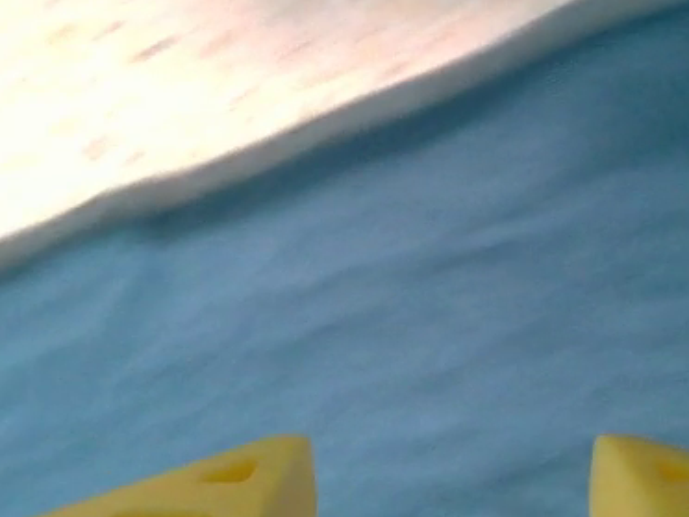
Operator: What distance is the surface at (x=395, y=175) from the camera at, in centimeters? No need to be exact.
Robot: 13 centimeters
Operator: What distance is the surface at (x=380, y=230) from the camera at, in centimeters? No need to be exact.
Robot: 14 centimeters
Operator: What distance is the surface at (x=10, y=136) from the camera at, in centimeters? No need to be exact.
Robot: 17 centimeters
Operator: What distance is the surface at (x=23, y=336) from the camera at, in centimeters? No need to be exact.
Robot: 20 centimeters
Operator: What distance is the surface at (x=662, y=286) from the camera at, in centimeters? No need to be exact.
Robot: 12 centimeters
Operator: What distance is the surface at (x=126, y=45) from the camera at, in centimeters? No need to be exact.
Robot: 14 centimeters
